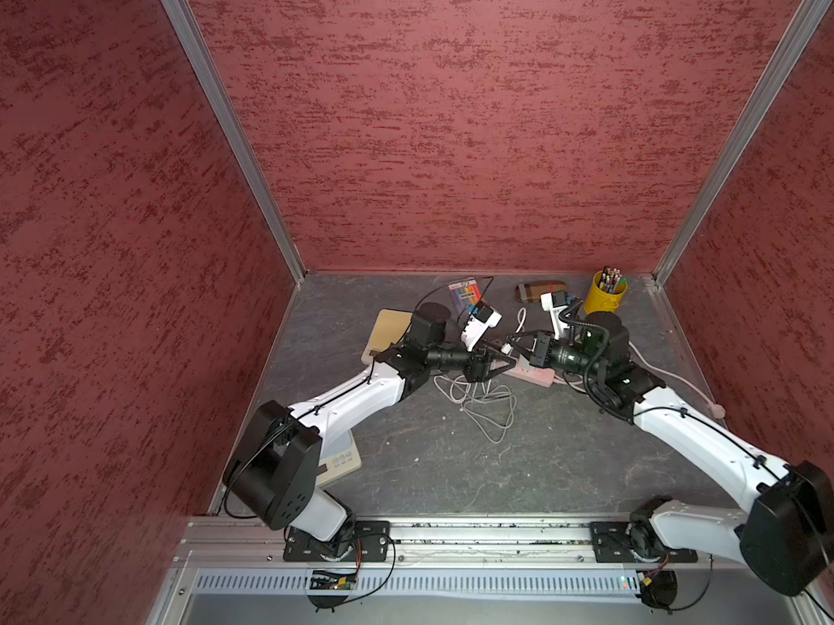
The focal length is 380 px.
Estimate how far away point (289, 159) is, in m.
0.96
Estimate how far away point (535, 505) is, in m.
0.80
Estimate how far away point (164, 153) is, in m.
0.70
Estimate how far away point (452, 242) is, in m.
1.17
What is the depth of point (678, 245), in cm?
114.8
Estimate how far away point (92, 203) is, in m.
0.57
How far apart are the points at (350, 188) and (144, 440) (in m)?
0.71
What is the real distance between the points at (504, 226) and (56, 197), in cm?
91.4
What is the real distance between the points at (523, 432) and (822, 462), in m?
0.56
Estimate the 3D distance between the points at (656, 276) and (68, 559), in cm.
147.8
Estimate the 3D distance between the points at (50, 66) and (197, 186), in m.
0.29
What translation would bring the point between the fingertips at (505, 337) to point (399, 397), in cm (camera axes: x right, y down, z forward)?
-19.1, 8.7, -14.0
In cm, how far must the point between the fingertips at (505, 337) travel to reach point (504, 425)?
26.2
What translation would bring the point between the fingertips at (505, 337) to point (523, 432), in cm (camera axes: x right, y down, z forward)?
5.8, 23.8, 14.4
